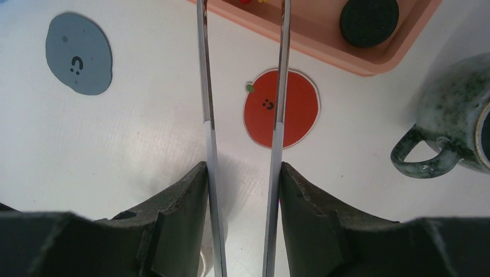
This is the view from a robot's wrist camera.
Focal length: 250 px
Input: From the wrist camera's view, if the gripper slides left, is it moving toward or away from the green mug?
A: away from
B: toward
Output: A: away from
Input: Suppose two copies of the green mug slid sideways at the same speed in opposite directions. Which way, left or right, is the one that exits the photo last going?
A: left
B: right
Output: A: left
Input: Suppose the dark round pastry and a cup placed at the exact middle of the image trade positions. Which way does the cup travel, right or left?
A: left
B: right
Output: B: right
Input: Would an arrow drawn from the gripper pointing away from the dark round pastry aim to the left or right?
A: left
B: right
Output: A: left
